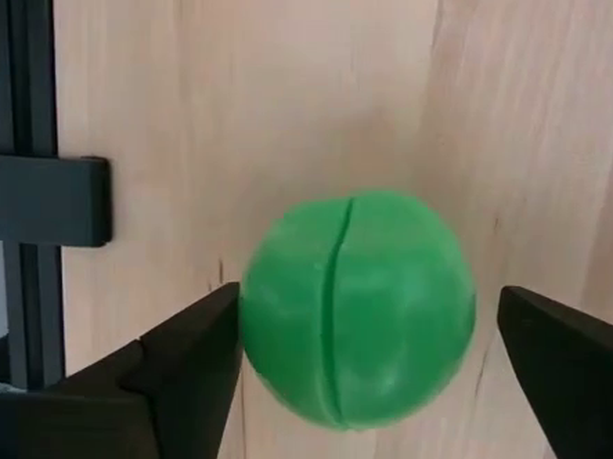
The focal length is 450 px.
nearest to cam (the black frame rail at x=24, y=183|the green toy ball at x=356, y=325): the green toy ball
the black frame rail at x=24, y=183 / the green toy ball at x=356, y=325 distance: 0.10 meters
the surface at x=42, y=308 distance from viewpoint: 0.14 meters
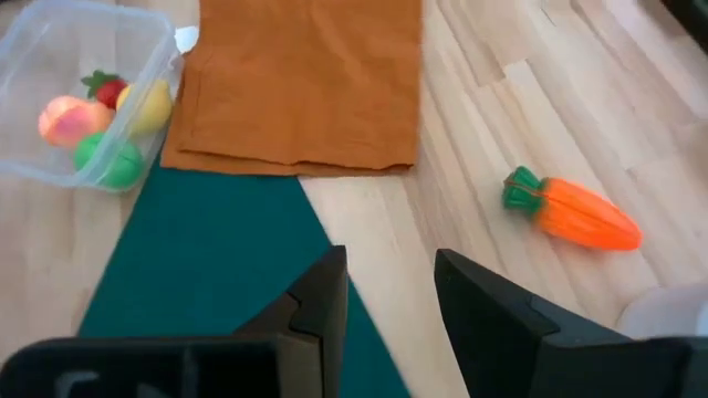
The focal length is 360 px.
nearest to cam (the surface at x=257, y=304|the carrot at x=575, y=210): the carrot at x=575, y=210
the carrot at x=575, y=210 / the surface at x=185, y=182 distance: 0.31 meters
the surface at x=628, y=270 distance from viewpoint: 0.25 meters
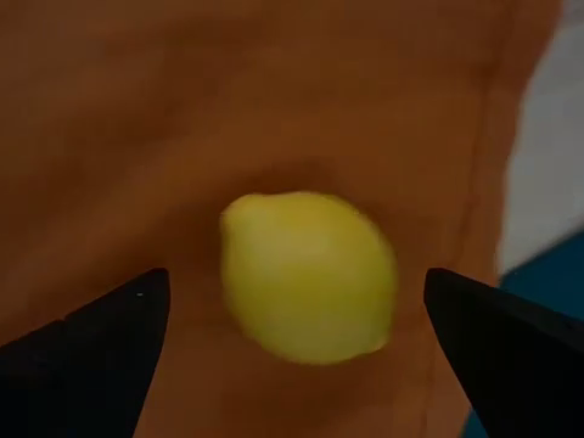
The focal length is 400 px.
nearest to cam (the surface at x=167, y=302|the surface at x=333, y=166): the surface at x=167, y=302
the yellow lemon at x=307, y=274 / the surface at x=333, y=166 distance: 0.04 meters
the orange cloth at x=55, y=145 distance from viewpoint: 0.10 meters
